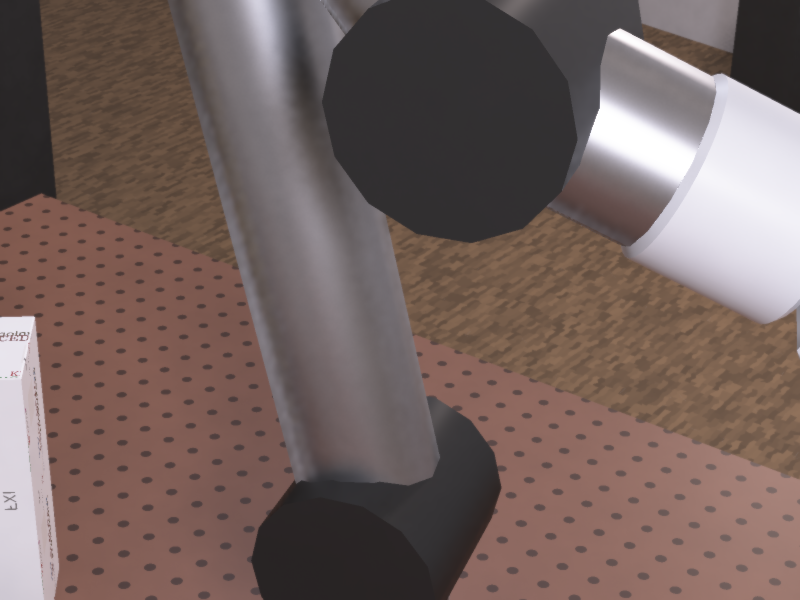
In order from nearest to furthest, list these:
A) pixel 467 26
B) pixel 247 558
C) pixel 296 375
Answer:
pixel 467 26 → pixel 296 375 → pixel 247 558

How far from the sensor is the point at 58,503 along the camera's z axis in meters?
1.051

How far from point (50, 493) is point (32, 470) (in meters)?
0.075

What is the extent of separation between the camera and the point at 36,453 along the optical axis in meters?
0.906

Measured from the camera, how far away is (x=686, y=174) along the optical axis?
22.15 inches

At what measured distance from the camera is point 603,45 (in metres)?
0.563

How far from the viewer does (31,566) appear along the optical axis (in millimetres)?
911

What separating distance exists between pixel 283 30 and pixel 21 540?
0.375 metres

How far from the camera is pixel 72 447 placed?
1106 mm

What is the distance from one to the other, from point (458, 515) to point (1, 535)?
0.925ft

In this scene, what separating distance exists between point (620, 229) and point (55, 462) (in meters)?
0.605

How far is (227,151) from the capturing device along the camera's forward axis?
0.679m

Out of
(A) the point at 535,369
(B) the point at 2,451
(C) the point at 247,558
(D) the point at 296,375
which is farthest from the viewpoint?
(A) the point at 535,369

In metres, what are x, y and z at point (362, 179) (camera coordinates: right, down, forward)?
(-0.013, -0.041, 0.568)

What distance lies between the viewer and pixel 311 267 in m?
0.691

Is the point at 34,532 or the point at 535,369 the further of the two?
the point at 535,369

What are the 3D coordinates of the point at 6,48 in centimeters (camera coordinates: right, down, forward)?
(-60.0, -38.4, 257.3)

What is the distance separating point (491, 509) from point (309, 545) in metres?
0.103

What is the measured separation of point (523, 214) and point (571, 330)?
200.7 centimetres

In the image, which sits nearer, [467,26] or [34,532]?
[467,26]

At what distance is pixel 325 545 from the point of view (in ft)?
2.406

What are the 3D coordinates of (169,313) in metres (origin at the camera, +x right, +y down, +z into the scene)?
(-0.173, 0.010, 1.268)
